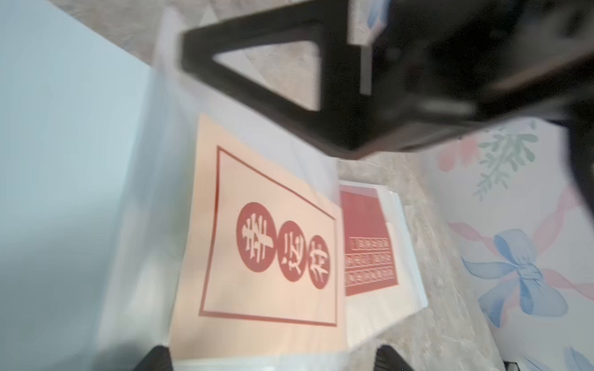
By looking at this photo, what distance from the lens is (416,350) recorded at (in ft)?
1.202

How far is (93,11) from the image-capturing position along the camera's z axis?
203 mm

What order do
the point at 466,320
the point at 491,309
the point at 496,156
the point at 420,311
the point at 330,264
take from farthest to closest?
the point at 491,309 → the point at 496,156 → the point at 466,320 → the point at 420,311 → the point at 330,264

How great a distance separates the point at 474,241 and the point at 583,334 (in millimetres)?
190

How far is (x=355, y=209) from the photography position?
0.329m

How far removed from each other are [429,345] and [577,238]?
0.997 feet

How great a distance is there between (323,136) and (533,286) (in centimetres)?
59.5

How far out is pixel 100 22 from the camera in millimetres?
204

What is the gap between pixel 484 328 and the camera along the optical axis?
1.743 ft

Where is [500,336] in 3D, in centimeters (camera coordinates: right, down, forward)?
(37.1, 26.0, 58.7)

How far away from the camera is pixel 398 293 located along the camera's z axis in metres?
0.346

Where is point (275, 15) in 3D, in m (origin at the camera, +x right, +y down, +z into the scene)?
(-0.010, -0.067, 0.127)

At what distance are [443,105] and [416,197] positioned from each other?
436 mm

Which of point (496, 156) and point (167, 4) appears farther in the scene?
point (496, 156)

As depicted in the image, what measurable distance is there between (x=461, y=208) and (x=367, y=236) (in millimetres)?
344

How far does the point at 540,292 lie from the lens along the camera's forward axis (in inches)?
21.17

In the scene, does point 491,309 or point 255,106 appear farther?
point 491,309

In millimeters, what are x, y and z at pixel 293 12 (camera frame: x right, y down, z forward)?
(-2, -69, 129)

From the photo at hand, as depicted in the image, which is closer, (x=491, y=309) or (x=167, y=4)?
(x=167, y=4)

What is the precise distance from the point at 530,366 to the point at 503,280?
149 millimetres

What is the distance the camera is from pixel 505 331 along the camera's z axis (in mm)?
580

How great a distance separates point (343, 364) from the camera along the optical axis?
0.271 metres

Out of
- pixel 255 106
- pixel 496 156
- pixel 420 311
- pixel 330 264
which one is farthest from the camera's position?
pixel 496 156
